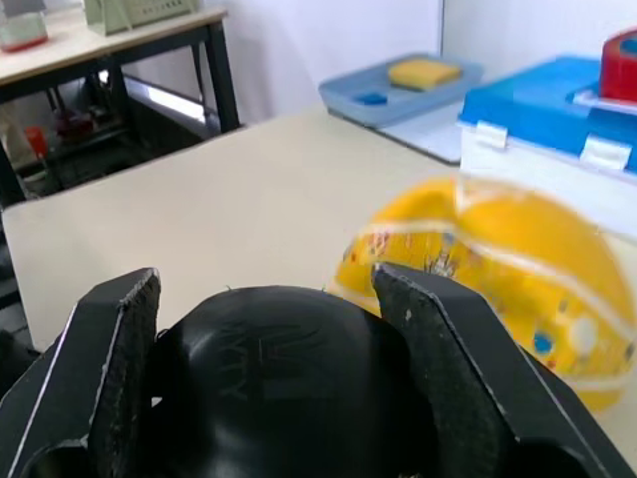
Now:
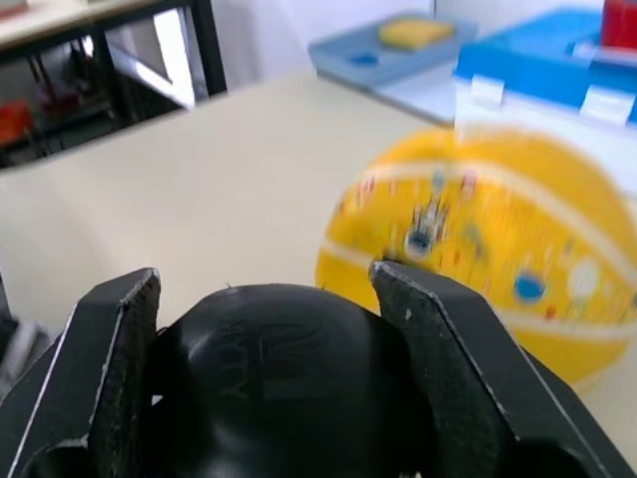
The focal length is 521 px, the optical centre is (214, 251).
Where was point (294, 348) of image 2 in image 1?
on the gripper
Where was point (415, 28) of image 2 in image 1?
[423, 69]
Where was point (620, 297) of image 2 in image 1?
[614, 350]
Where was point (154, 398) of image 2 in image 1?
on the gripper
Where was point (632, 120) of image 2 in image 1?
[629, 167]
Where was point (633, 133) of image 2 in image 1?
[632, 179]
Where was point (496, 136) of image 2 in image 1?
[496, 193]
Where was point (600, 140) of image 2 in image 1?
[600, 187]
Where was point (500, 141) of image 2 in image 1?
[500, 198]
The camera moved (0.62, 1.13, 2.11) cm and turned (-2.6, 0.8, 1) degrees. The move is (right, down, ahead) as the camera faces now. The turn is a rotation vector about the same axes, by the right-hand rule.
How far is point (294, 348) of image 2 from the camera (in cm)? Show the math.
Same point in image 1: it moves with the camera, so can't triangulate
Depth ≈ 7.6 cm
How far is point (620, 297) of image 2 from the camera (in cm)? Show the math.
Same point in image 1: (614, 350)
Lens distortion: too large to triangulate
Depth ≈ 24.2 cm
